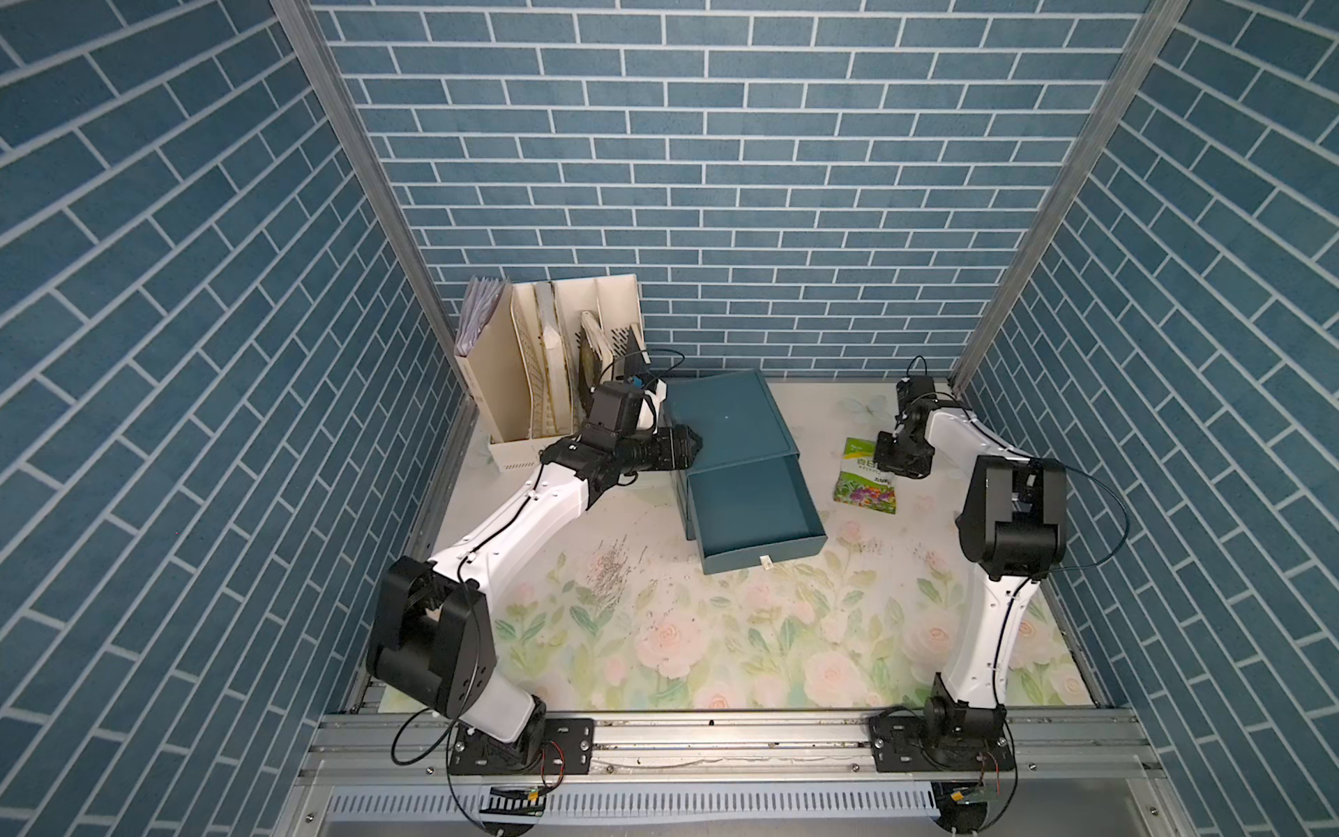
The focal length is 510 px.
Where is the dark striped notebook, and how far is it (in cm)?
(623, 340), 117.5 cm
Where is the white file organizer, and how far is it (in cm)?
(525, 366), 104.1 cm
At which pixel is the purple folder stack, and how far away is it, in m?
(483, 295), 0.958 m
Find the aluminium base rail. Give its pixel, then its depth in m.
(650, 775), 0.738 m
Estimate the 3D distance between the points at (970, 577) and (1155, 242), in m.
0.572
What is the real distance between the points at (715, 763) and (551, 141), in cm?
100.8
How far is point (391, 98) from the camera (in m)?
0.802
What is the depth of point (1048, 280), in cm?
97.2
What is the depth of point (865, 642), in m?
0.862
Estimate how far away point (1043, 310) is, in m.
0.983
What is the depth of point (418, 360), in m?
1.050
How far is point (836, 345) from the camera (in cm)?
119.7
